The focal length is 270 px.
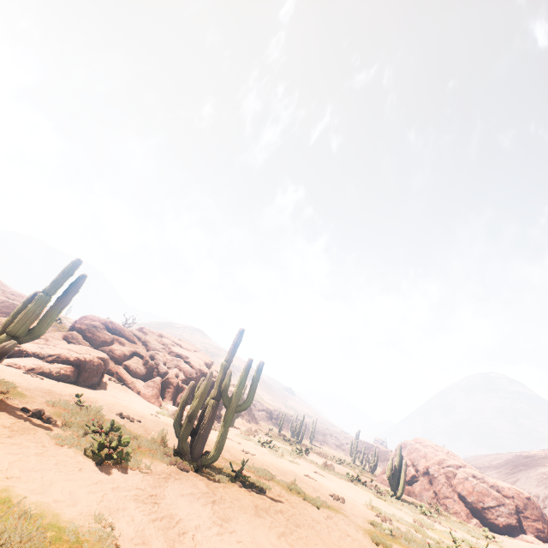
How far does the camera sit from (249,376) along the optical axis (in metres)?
78.3

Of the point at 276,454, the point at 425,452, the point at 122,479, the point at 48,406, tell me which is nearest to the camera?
the point at 122,479

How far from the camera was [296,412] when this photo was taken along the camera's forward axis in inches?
2904

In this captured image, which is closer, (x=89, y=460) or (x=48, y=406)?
(x=89, y=460)

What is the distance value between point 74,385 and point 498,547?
2141cm

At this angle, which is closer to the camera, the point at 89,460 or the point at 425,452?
the point at 89,460

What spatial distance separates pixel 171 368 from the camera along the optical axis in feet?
60.5

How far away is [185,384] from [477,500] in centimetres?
2295

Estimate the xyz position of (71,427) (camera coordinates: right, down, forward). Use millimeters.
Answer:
(-4533, 3440, 6133)

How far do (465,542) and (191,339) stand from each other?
75.5 metres

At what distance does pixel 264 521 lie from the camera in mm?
5219

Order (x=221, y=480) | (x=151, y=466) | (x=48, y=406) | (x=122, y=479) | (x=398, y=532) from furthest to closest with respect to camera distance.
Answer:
1. (x=398, y=532)
2. (x=48, y=406)
3. (x=221, y=480)
4. (x=151, y=466)
5. (x=122, y=479)

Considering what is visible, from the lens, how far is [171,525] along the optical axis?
380cm

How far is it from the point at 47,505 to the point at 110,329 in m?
18.5

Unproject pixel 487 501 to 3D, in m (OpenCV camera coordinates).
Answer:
(15.55, 16.54, 19.94)

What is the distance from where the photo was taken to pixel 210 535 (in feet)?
12.8

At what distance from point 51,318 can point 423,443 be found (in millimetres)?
31733

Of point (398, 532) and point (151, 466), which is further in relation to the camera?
point (398, 532)

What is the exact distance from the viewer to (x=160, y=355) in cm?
1894

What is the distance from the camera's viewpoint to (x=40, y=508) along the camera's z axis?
10.1 feet

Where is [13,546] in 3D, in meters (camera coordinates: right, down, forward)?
(-2.21, 2.31, 2.32)

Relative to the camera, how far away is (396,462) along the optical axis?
17.0 m

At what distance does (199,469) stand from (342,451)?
64727 millimetres
